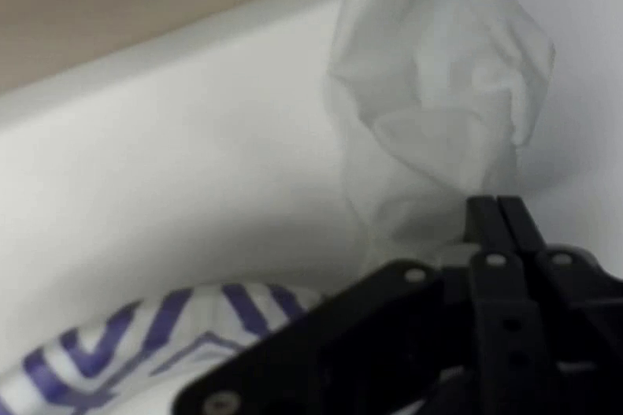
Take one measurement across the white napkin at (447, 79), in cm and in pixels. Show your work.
Real size ≈ 7.3 cm
Opposite edges: (326, 79), (550, 79)
Size in pixels = 550 - 326 = 224 px
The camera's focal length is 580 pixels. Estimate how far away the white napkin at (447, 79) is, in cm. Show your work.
Distance = focal length * real size / size in pixels = 580 * 7.3 / 224 = 18.9 cm
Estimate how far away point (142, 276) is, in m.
0.17
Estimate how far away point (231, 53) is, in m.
0.18
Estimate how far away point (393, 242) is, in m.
0.18
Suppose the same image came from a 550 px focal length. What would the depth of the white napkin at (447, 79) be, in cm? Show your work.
Distance = focal length * real size / size in pixels = 550 * 7.3 / 224 = 17.9 cm
